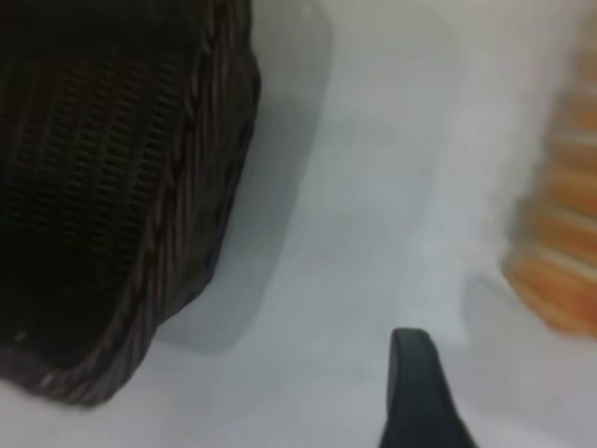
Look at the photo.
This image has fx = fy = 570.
Input: what's the gap in depth from the bread at 560,252 to pixel 377,375
I need it in inches.
Output: My estimate is 2.4 in.
Input: Estimate the camera's range to pixel 240,268. I need it in inches.
Output: Depth: 12.5 in.
Input: Pixel 403,195 nearer to the lens than pixel 119,81? True or false?
Output: true
